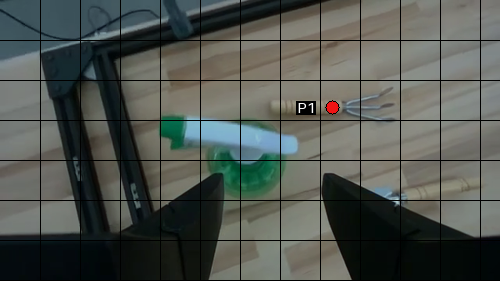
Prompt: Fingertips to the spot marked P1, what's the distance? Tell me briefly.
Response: About 23.8 cm from the spot marked P1.

